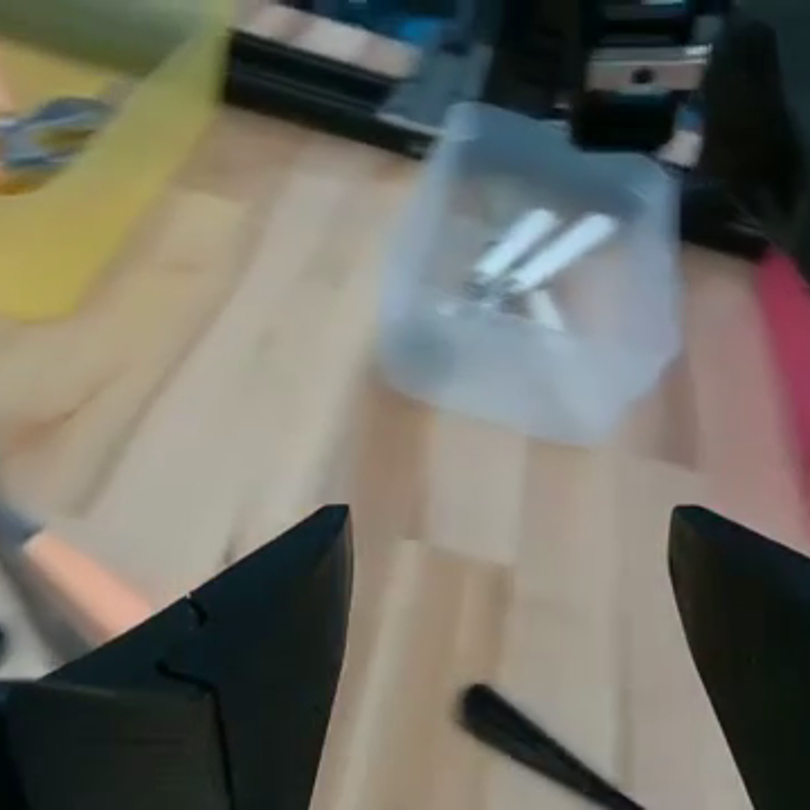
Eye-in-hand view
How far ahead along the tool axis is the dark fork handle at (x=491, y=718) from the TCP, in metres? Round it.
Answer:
0.09m.
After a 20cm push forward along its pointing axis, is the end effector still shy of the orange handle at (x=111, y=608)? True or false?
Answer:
False.
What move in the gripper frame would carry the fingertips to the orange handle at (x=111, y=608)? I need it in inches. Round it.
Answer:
Left 5in, down 3in and forward 4in.
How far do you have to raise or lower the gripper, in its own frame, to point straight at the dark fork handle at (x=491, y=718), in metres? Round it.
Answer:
Down 0.12m.
